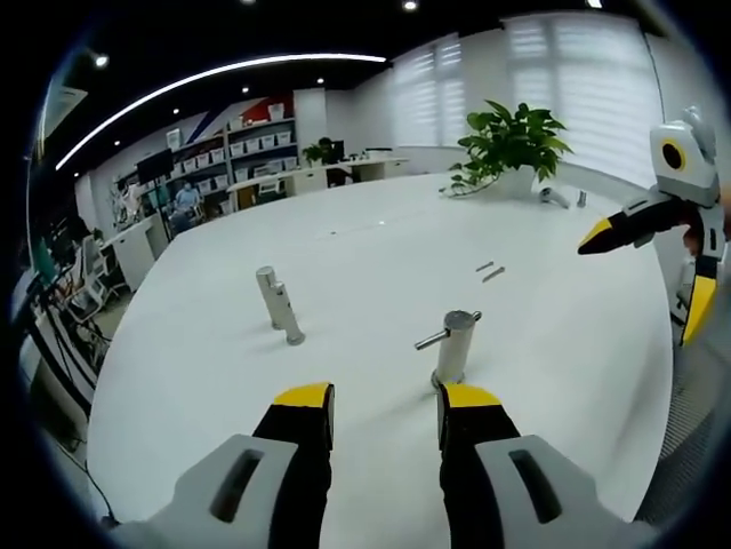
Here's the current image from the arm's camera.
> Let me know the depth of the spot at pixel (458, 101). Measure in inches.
Somewhere near 93.5 in.
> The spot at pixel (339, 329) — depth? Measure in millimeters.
Its depth is about 233 mm.
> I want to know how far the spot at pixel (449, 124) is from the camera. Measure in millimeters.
2661 mm from the camera.
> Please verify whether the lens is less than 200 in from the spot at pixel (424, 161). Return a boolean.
True
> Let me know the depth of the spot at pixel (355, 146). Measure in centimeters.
It's about 483.3 cm away.
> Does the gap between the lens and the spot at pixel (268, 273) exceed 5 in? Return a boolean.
True
